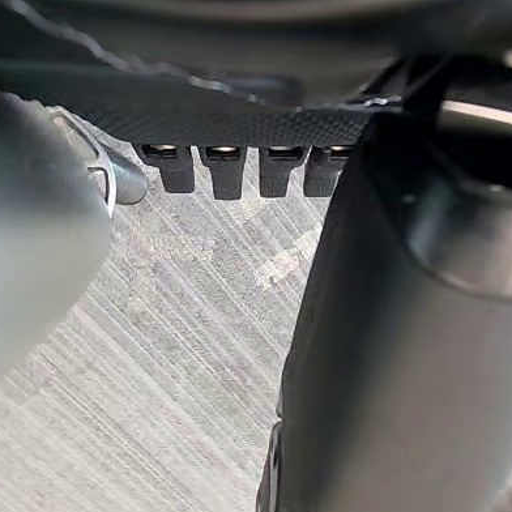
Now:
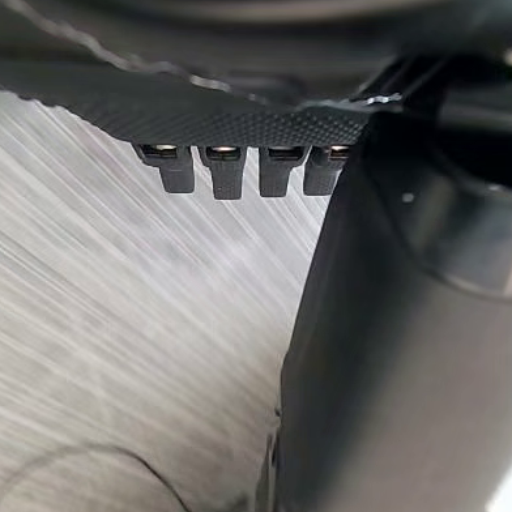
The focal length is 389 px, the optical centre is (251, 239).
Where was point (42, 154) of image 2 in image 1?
[210, 381]
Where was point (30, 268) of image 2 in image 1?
[186, 470]
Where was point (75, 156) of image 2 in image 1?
[234, 381]
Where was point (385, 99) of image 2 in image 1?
on the gripper
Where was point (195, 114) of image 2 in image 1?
on the gripper
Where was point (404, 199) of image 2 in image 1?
on the gripper
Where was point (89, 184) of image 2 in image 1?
[242, 403]
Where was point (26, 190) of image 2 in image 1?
[194, 408]
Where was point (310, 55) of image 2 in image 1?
on the gripper
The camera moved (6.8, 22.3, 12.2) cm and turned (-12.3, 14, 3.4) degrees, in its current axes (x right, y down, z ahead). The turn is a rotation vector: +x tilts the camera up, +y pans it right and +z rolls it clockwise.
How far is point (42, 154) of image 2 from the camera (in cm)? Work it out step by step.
Match in image 1: (210, 381)
Lens distortion: small
Corrected for the turn = (210, 381) rotated by (12.3, -14, -3.4) degrees = (120, 302)
Disparity in y = 302 - 154 = 148 px
Pixels from centre = 302 - 239 = 63 px
Depth = (focal length * move down - pixels from centre * move ahead) / disparity = (389 * 22.3 - 63 * 12.2) / 148 = (8674.7 - 768.6) / 148 = 7906.1 / 148 = 53.4 cm
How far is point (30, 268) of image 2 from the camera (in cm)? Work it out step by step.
Match in image 1: (186, 470)
Lens distortion: small
Corrected for the turn = (186, 470) rotated by (12.3, -14, -3.4) degrees = (105, 385)
Disparity in y = 385 - 268 = 117 px
Pixels from centre = 385 - 239 = 146 px
Depth = (focal length * move down - pixels from centre * move ahead) / disparity = (389 * 22.3 - 146 * 12.2) / 117 = (8674.7 - 1781.2) / 117 = 6893.5 / 117 = 58.9 cm
